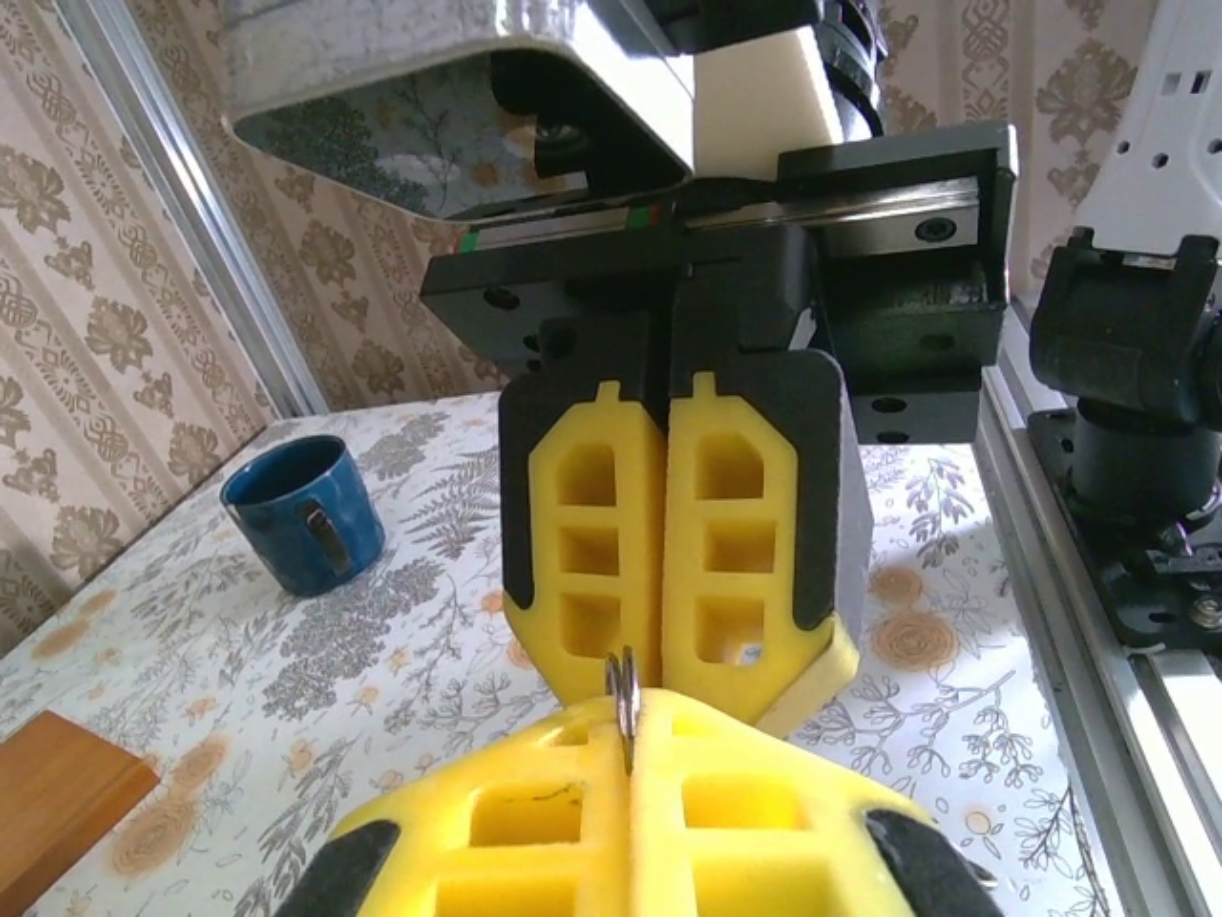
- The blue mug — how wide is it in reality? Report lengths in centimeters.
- around 8.2 cm
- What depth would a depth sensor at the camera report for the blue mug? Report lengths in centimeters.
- around 48.3 cm
